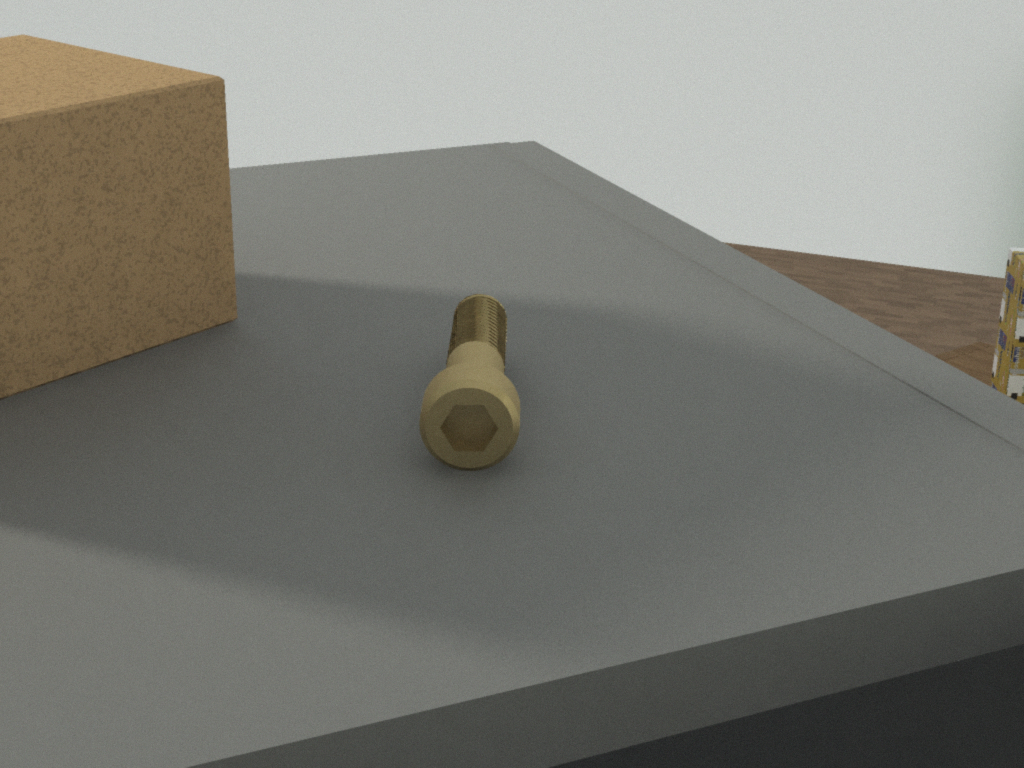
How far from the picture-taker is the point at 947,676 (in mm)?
347

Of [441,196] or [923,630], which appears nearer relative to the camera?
[923,630]

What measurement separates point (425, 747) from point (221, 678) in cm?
3.2

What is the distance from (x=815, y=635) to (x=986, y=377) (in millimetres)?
1765

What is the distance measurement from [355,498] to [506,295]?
0.12m

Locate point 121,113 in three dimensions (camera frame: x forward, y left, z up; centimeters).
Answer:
(33.5, 8.1, 5.6)

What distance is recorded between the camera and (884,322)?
4.38m

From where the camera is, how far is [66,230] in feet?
1.09

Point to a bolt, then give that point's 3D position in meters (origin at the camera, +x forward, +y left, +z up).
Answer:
(472, 392), at (0.296, 0.007, -0.002)

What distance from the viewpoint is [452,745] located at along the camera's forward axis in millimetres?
234

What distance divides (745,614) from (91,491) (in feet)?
0.39

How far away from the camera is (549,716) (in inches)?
9.44

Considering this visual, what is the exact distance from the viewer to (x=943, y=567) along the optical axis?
0.889 feet

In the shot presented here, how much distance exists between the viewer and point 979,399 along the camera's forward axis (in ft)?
1.11

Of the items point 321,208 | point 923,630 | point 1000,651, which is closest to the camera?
point 923,630

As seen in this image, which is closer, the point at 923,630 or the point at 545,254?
the point at 923,630

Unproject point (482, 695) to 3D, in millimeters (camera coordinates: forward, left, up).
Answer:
(234, 4, -45)

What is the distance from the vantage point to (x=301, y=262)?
1.367 feet
